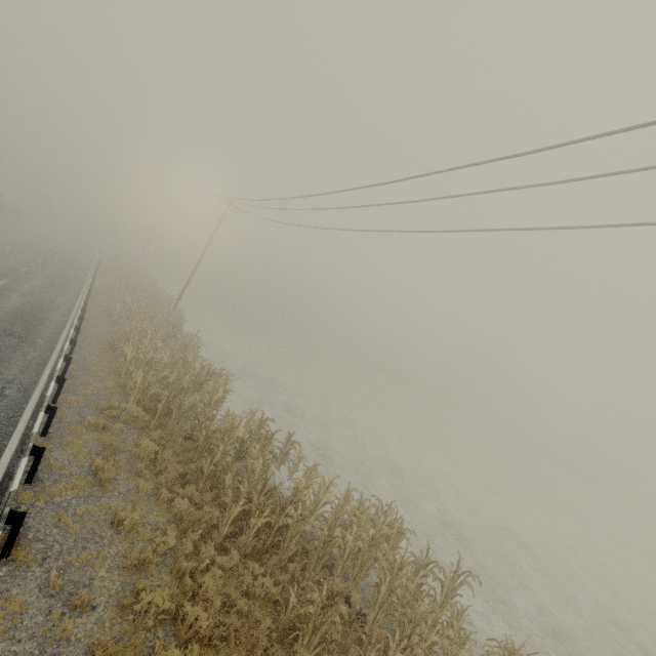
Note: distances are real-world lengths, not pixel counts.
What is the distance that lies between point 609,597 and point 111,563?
21863 millimetres

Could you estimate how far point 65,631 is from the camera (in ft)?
17.3

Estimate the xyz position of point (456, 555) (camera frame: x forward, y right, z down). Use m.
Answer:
(13.46, 5.28, 9.32)

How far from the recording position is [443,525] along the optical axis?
15.5 m

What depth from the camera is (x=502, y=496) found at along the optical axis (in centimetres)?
2458

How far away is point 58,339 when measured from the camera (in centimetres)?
1524

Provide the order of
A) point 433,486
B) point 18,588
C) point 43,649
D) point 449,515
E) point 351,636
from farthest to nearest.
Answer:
point 433,486
point 449,515
point 351,636
point 18,588
point 43,649

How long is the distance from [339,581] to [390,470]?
11.6 metres

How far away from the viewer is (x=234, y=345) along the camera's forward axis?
33.4 meters

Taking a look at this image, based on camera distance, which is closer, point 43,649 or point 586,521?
point 43,649

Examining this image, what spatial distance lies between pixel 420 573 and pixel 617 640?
420 inches

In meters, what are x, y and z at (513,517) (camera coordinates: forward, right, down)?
(21.05, 11.87, 12.13)

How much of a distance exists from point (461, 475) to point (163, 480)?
906 inches

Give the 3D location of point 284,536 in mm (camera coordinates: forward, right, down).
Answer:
(8781, -1166, 5584)

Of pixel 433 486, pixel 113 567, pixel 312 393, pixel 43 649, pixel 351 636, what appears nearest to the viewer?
pixel 43 649

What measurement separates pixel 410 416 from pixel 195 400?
32165 mm

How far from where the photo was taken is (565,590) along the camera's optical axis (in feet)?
47.7

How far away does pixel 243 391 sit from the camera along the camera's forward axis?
21.1 m

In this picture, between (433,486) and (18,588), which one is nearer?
(18,588)

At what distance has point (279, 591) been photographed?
25.2 feet
